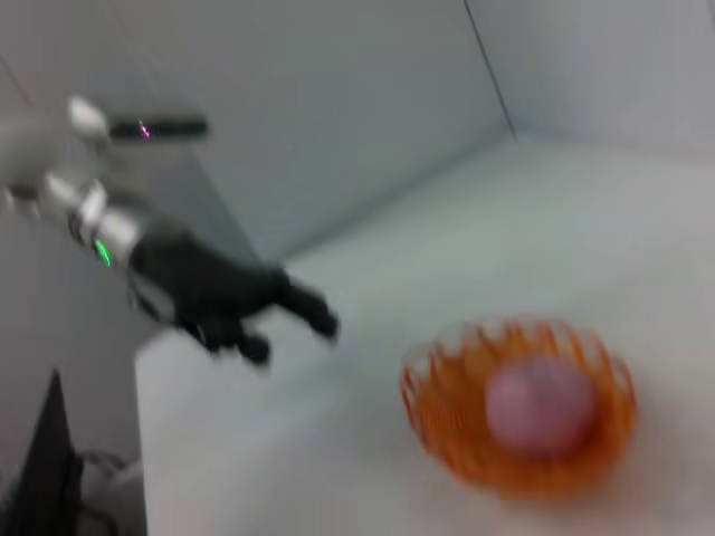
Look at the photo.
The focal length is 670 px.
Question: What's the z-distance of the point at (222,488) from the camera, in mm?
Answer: 645 mm.

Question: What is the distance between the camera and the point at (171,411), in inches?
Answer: 32.3 in.

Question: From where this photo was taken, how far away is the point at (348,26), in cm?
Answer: 93.3 cm.

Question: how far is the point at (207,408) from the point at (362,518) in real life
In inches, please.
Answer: 12.6 in.

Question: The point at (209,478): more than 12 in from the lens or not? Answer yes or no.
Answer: Yes.

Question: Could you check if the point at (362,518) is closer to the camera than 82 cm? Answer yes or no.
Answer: Yes.

